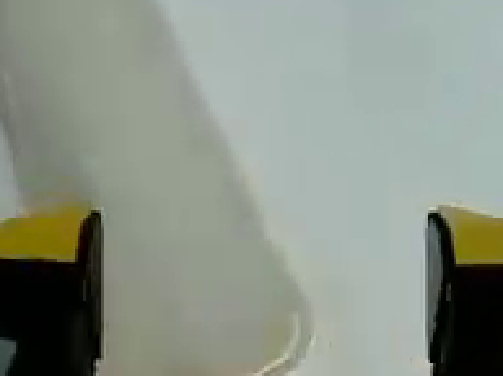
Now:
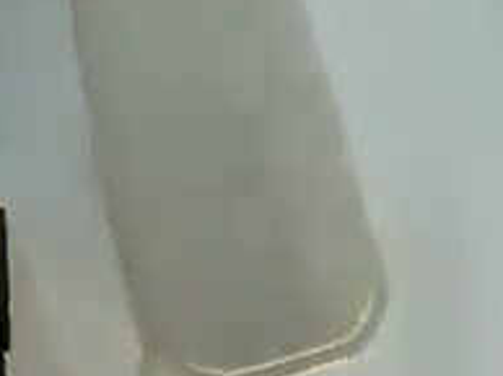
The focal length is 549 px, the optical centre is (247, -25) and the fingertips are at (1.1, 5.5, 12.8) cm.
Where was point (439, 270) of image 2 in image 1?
[353, 290]
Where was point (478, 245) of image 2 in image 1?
[386, 261]
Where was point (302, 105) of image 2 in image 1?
[207, 147]
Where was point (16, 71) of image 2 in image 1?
out of view
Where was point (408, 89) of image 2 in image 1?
[299, 133]
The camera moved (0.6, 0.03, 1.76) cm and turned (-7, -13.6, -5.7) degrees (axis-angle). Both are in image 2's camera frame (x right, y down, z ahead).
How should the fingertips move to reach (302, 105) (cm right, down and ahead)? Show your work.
In image 1: (207, 147)
Lens distortion: too large to triangulate
Depth ≈ 15.2 cm
Right of the camera = (x − centre x) × depth / focal length = (302 − 247) × 15.2 / 549 = 1.5 cm
Down from the camera = (y − centre y) × depth / focal length = (105 − (-25)) × 15.2 / 549 = 3.6 cm
Offset = (right, down, depth) − fingertips = (1.5, 3.6, 15.2) − (1.1, 5.5, 12.8) = (0.4, -1.9, 2.4) cm
Would closing now pinch that exact spot? no
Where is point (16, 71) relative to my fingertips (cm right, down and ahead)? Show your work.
In image 1: out of view, so can't triangulate
Depth ≈ 14.3 cm
Right of the camera ≈ -6.5 cm
Down from the camera ≈ 2.7 cm
Offset = (right, down, depth) − fingertips = (-6.5, 2.7, 14.3) − (1.1, 5.5, 12.8) = (-7.6, -2.8, 1.5) cm
Would closing now pinch that exact spot? no
